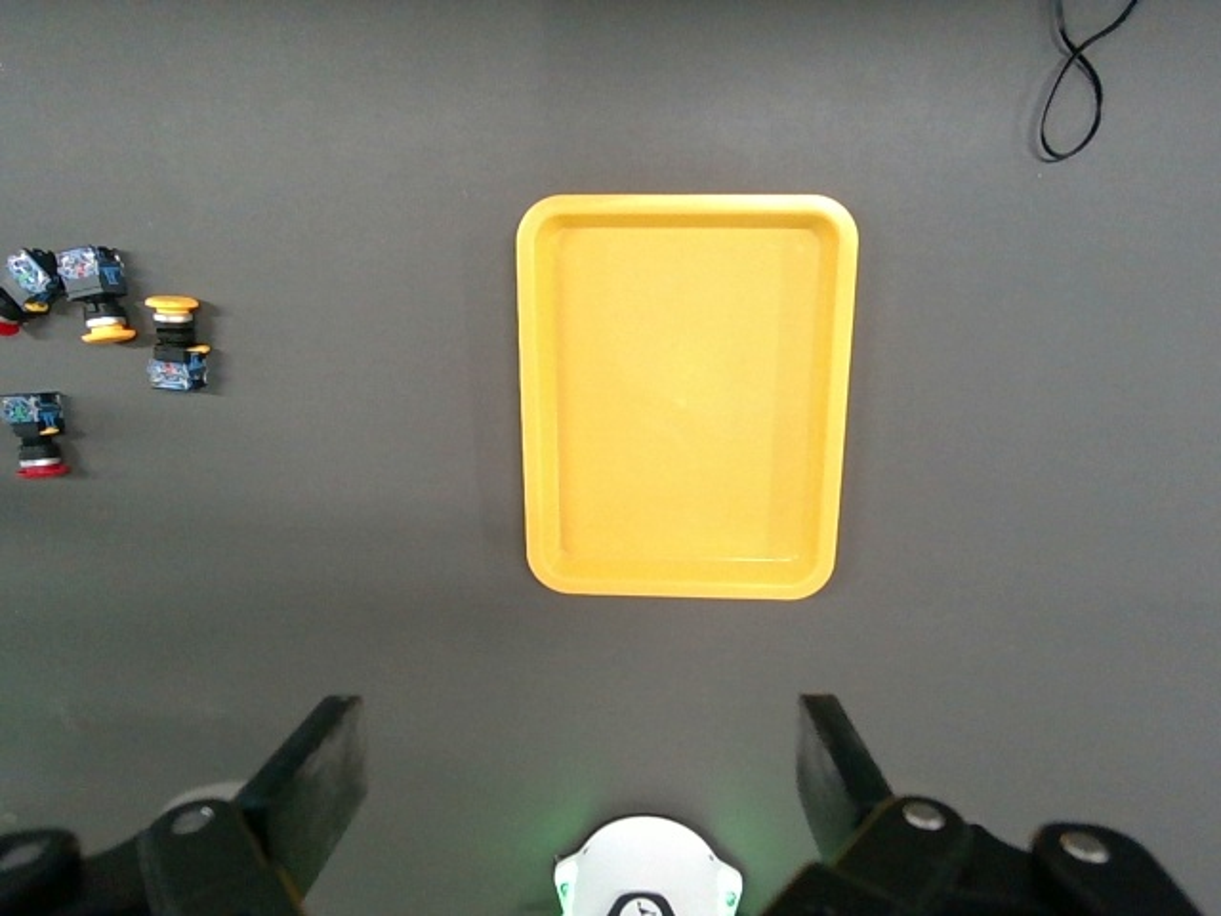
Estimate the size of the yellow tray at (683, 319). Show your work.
True size ≈ 33.3 cm
Opposite edges: (686, 197), (686, 596)
Size in pixels = 596 − 197 = 399 px
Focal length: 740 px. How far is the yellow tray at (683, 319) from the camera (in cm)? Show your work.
Distance from the camera = focal length × true size ÷ size in pixels = 740 × 33.3 ÷ 399 = 61.8 cm
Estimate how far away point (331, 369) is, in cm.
65.1
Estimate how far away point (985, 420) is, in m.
0.62
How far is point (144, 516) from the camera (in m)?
0.70
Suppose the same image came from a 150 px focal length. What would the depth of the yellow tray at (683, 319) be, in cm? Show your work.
Distance from the camera = focal length × true size ÷ size in pixels = 150 × 33.3 ÷ 399 = 12.5 cm
